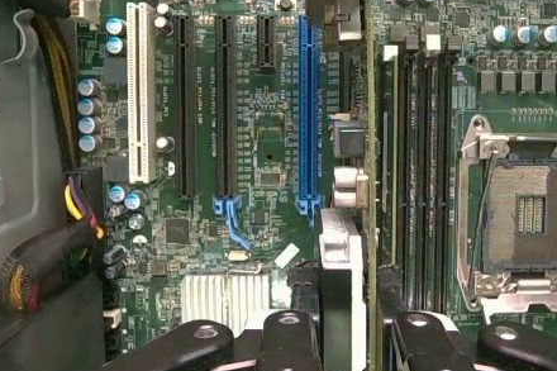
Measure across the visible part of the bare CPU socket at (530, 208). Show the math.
Real span ≈ 8.0 cm
Edge pixels: (530, 136), (530, 291)
Span in pixels = 291 - 136 = 155 px
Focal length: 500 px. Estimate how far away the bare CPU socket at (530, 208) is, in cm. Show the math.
Depth = focal length * real span / span in pixels = 500 * 8.0 / 155 = 25.8 cm
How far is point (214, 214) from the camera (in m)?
0.25
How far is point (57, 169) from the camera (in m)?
0.24
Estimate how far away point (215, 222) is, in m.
0.25
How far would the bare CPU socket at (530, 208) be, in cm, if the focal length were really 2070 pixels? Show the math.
Depth = focal length * real span / span in pixels = 2070 * 8.0 / 155 = 106.8 cm
